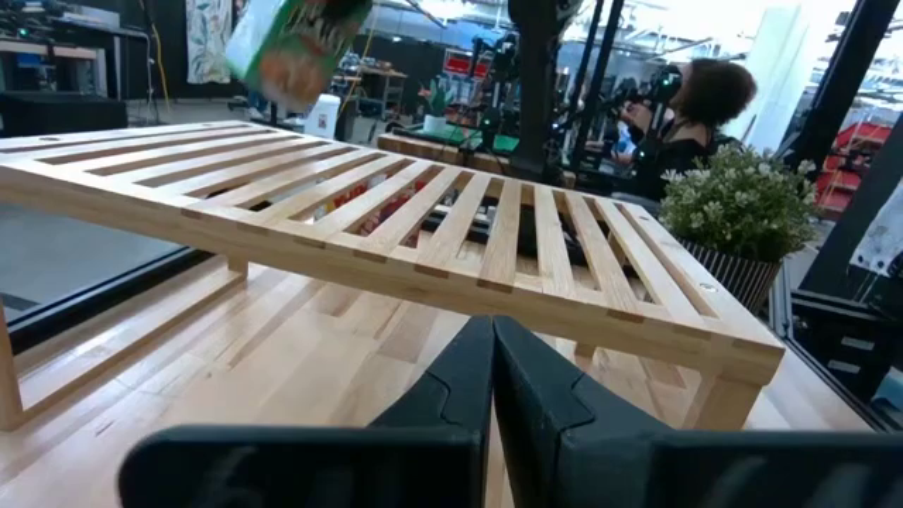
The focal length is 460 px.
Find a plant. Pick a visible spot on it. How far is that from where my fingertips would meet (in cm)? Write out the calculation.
Where the fingertips would meet: at (497, 337), depth ≈ 11.0 cm
Plant: at (738, 205), depth ≈ 51.5 cm
Ahead = object depth - fingertip depth = 51.5 - 11.0 = 40.5 cm
Right of the fingertips ≈ 31.2 cm
Down from the fingertips ≈ -7.9 cm
Total distance = √(ahead² + right² + down²) = √(40.5² + 31.2² + (-7.9)²) = 51.7 cm
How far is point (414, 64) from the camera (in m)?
4.029
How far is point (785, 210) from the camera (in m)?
0.507
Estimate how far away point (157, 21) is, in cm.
380.2
